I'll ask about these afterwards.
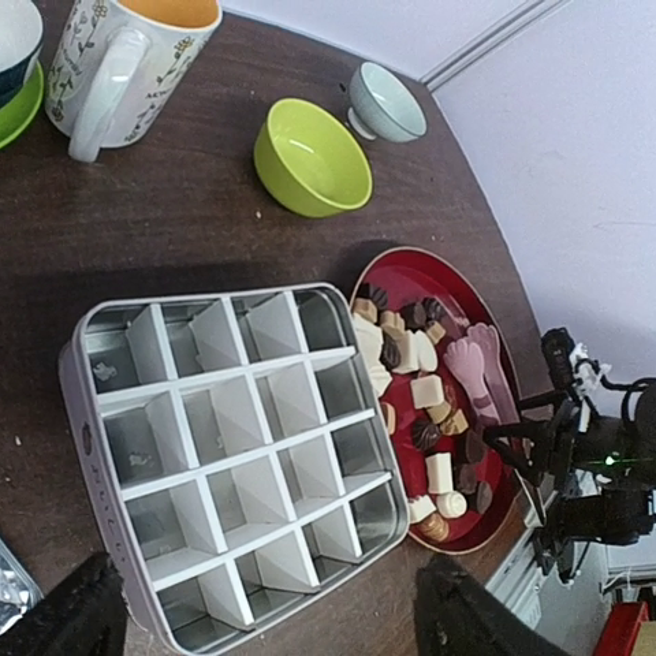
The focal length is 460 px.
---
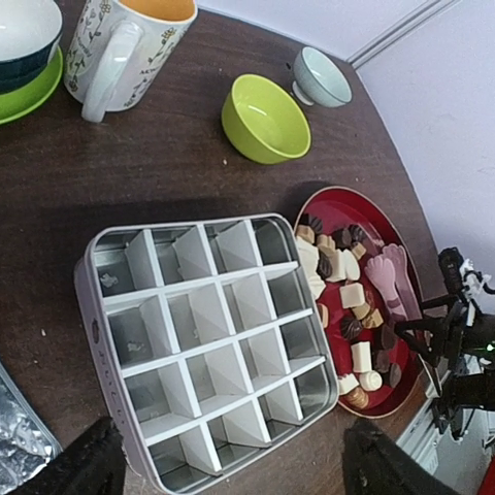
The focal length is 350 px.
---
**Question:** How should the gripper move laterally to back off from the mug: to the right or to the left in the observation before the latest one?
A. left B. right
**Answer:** B. right

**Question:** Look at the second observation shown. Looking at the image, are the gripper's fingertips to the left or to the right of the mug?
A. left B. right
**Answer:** B. right

